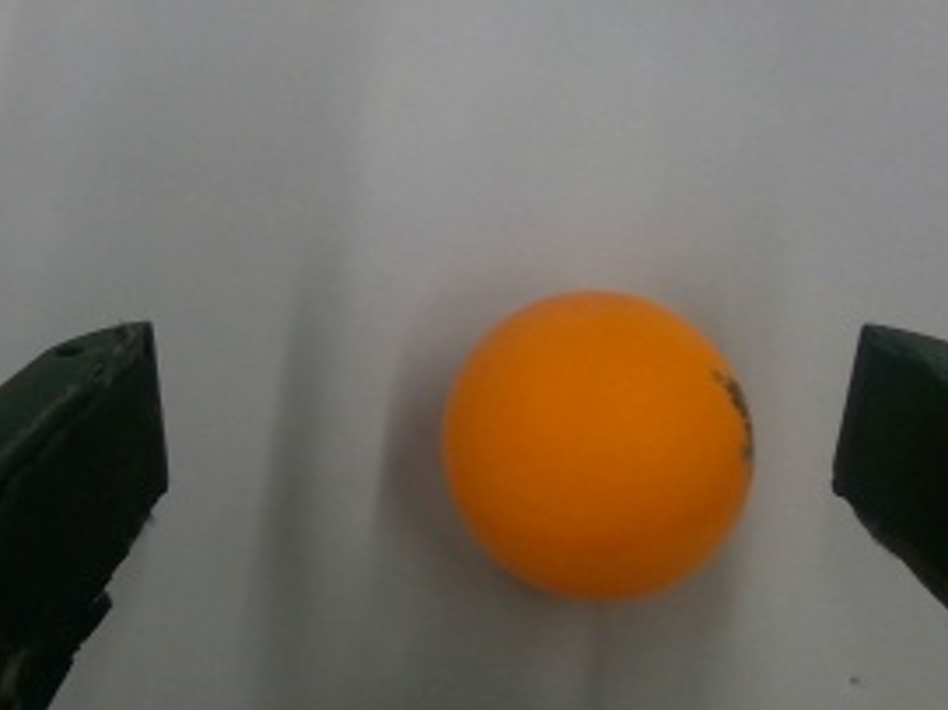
the orange ball span across (metres):
0.037
the orange ball camera depth (metres):
0.088
